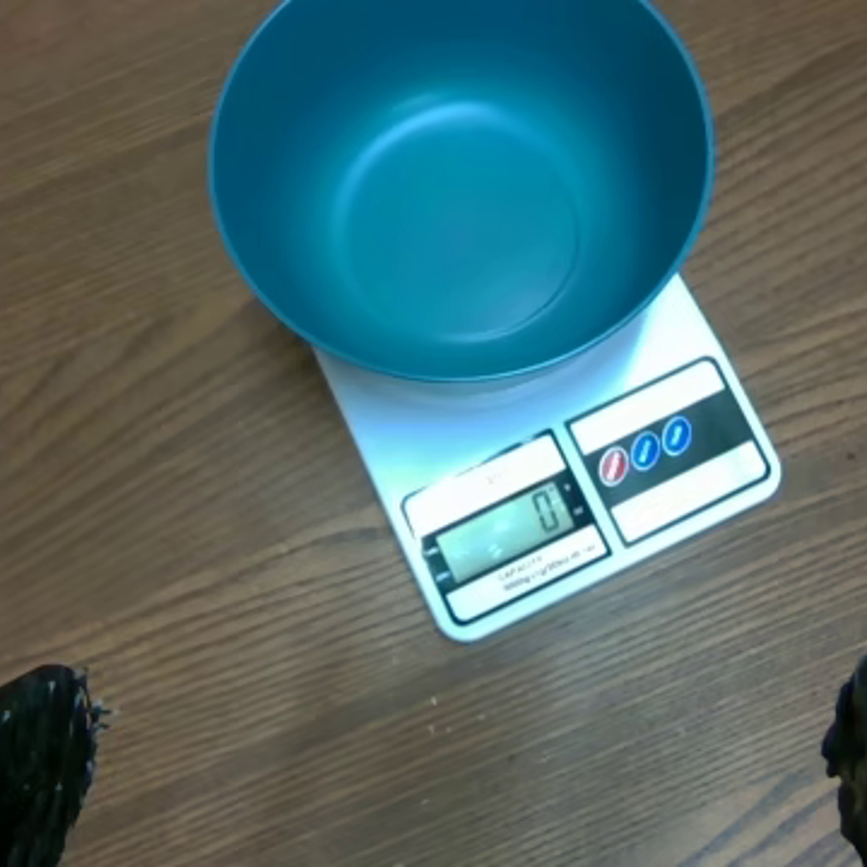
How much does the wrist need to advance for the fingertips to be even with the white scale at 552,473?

Around 20.4 centimeters

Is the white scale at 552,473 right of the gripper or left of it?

Right

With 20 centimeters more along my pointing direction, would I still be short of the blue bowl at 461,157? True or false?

True

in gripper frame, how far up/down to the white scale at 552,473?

Down by 7.9 centimeters

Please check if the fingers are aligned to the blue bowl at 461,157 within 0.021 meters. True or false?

False

